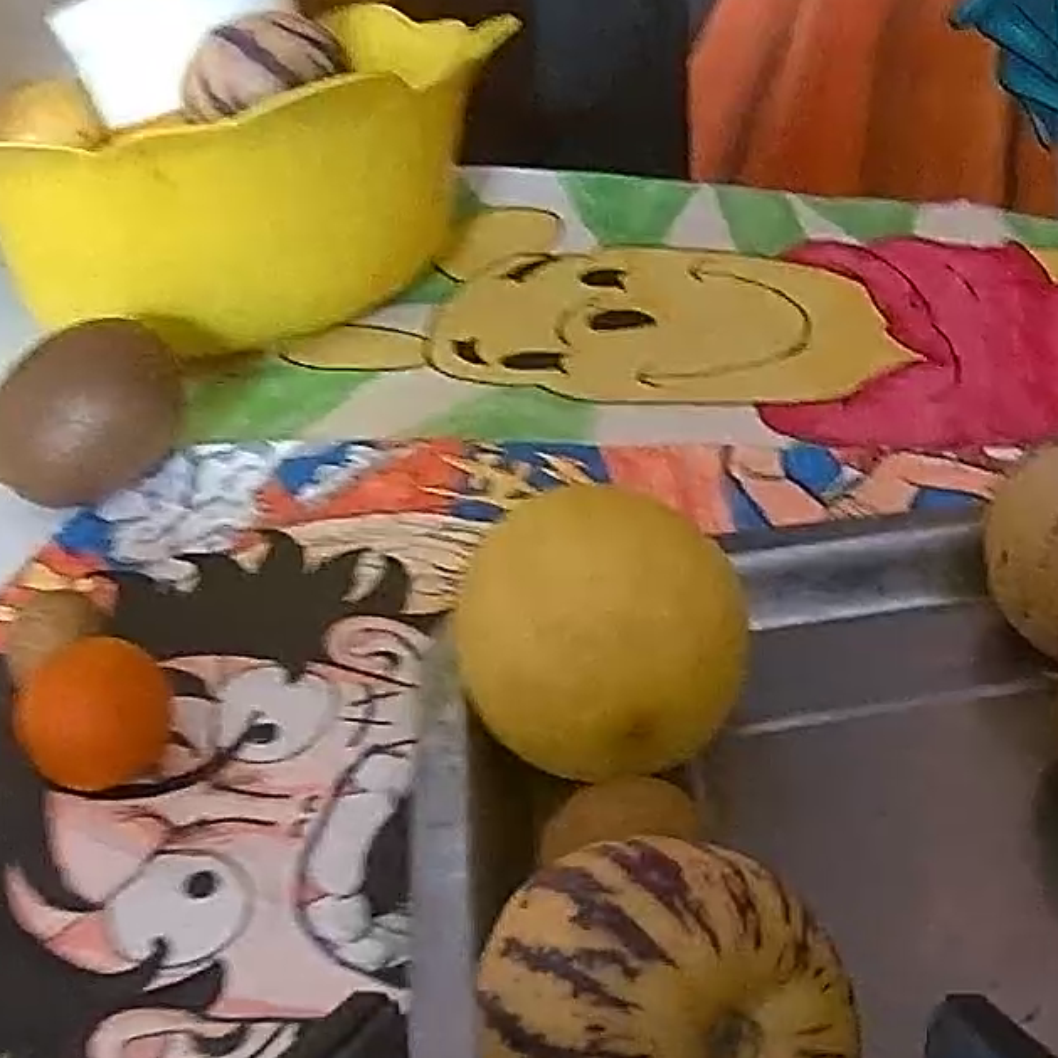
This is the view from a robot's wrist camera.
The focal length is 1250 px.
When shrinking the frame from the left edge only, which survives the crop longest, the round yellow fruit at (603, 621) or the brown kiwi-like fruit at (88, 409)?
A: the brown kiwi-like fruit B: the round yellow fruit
B: the round yellow fruit
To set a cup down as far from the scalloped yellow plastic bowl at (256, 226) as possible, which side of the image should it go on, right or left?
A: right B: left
A: right
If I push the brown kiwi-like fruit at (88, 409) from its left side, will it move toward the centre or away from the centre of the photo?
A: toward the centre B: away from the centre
A: toward the centre
